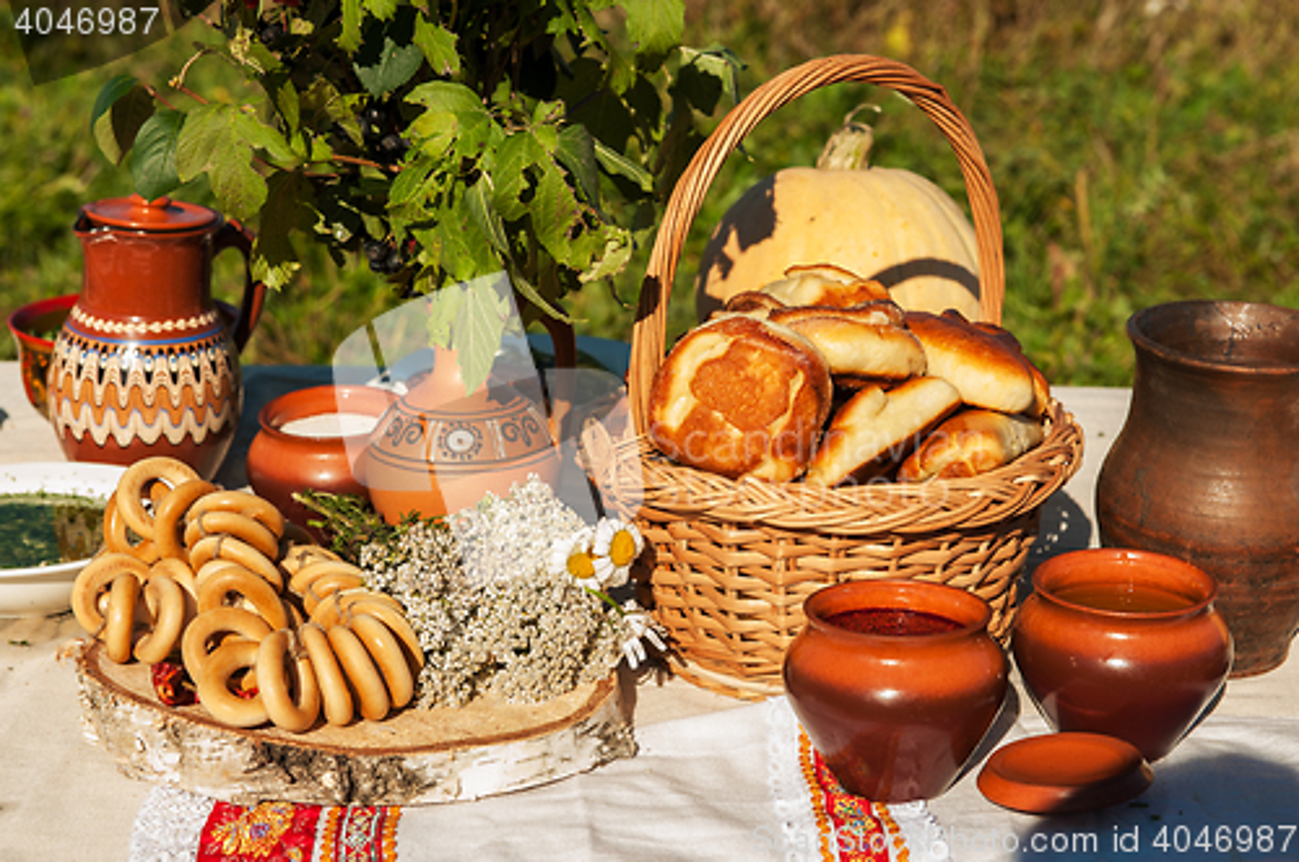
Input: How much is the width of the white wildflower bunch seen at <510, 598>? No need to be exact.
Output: 17 cm
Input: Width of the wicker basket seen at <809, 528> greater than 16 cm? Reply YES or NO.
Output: YES
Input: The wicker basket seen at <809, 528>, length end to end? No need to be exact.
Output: 40 cm
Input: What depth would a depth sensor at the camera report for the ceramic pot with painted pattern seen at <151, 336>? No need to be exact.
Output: 124 cm
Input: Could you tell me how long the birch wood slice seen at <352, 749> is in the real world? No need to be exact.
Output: 31 cm
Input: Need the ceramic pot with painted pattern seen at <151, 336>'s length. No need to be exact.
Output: 19 cm
